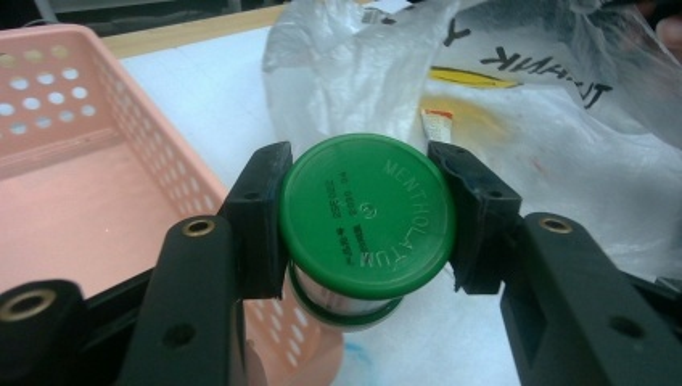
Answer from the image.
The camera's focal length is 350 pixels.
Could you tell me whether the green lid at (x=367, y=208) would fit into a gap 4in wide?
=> yes
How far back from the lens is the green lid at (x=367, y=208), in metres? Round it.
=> 0.09m
